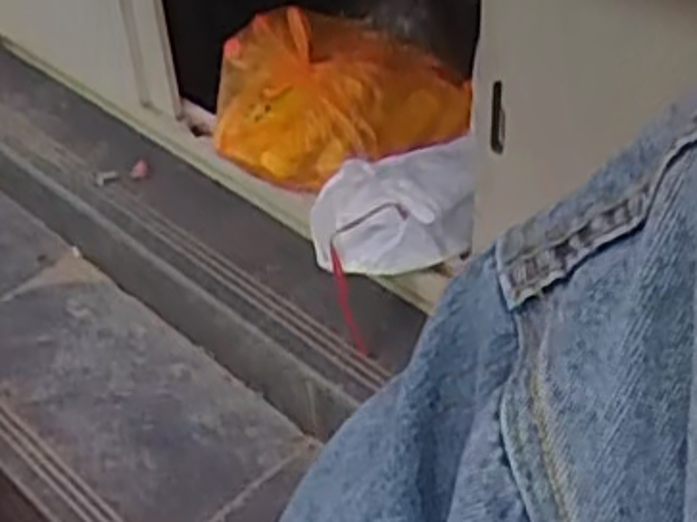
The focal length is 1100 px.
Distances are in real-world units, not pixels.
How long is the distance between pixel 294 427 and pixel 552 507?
146.1cm

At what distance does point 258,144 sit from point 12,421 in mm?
566

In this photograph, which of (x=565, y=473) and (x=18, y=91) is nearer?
(x=565, y=473)

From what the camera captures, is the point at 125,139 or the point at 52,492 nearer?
the point at 52,492

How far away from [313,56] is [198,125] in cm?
22.0

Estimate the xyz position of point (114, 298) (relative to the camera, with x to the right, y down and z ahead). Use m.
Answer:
(-0.396, 0.063, 1.858)

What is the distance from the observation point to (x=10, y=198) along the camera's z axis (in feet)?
6.408

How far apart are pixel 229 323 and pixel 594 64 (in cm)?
67.8

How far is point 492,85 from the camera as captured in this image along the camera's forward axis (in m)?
1.286

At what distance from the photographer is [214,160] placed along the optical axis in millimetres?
1707

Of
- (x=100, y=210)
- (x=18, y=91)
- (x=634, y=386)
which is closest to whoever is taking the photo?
(x=634, y=386)

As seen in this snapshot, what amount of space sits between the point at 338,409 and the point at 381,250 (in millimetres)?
238

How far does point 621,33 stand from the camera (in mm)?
1282

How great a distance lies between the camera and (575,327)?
22.1cm

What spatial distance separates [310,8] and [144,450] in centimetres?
76.7

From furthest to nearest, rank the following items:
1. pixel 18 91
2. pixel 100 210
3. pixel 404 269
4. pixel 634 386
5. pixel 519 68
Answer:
pixel 18 91, pixel 100 210, pixel 404 269, pixel 519 68, pixel 634 386

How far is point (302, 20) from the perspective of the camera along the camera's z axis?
1824 millimetres

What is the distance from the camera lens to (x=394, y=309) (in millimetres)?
1575

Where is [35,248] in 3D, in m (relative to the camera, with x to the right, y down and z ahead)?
(-0.552, -0.022, 1.934)

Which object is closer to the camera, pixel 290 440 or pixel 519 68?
pixel 519 68

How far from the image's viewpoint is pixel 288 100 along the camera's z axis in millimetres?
1772

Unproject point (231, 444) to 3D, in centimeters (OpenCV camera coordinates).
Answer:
(-17.3, 27.1, 162.2)

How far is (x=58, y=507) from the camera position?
155.0cm
